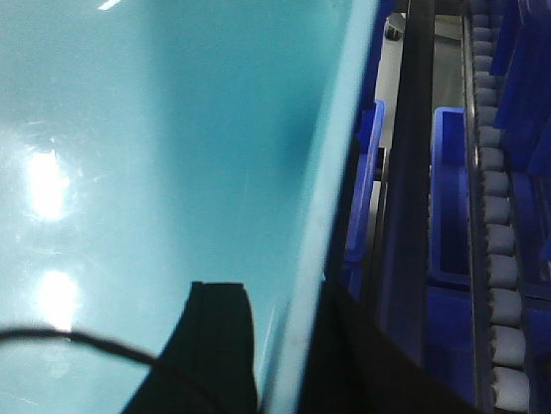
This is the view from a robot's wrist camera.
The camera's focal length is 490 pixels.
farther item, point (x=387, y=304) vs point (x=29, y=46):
point (x=387, y=304)
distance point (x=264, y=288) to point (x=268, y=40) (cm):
10.3
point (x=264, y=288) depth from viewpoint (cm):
18.2
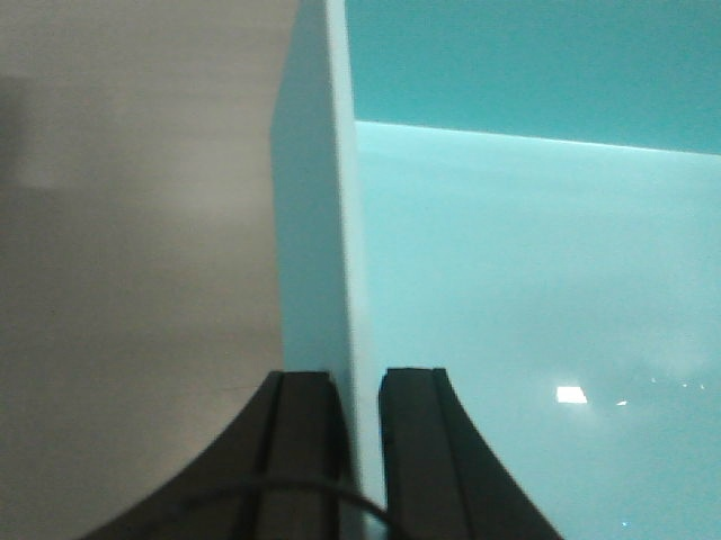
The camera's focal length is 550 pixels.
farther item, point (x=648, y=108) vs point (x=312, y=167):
point (x=648, y=108)
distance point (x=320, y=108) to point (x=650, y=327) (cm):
18.2
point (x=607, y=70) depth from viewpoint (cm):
23.3
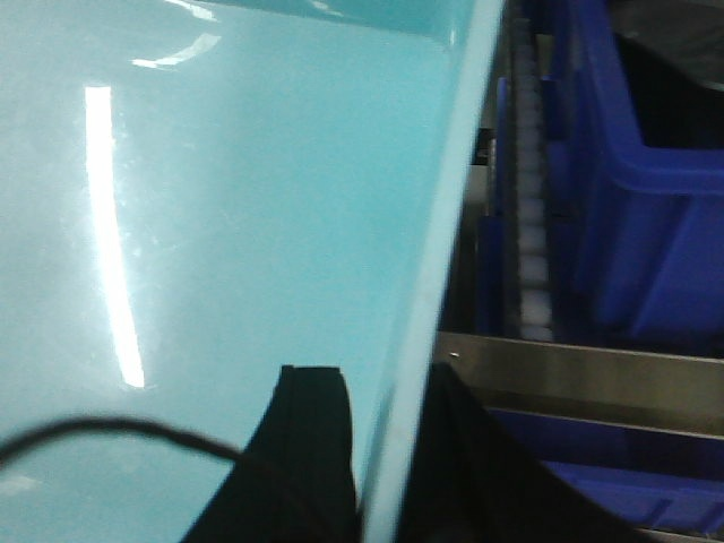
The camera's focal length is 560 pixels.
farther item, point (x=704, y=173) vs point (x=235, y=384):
point (x=704, y=173)
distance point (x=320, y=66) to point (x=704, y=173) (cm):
19.3
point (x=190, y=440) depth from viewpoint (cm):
17.3
